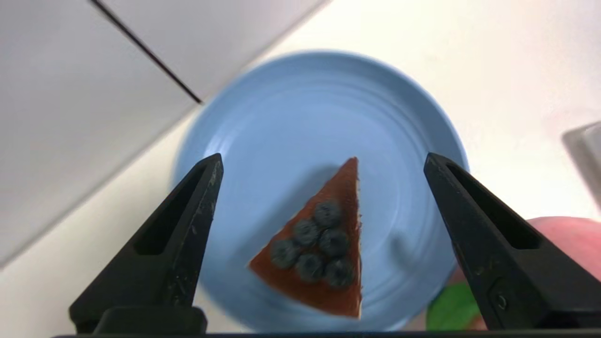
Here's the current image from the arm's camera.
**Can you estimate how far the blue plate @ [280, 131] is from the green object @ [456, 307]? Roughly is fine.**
roughly 17 cm

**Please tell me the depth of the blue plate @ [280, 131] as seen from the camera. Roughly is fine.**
25 cm.

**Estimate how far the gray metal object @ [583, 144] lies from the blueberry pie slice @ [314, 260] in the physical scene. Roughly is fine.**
My estimate is 21 cm.

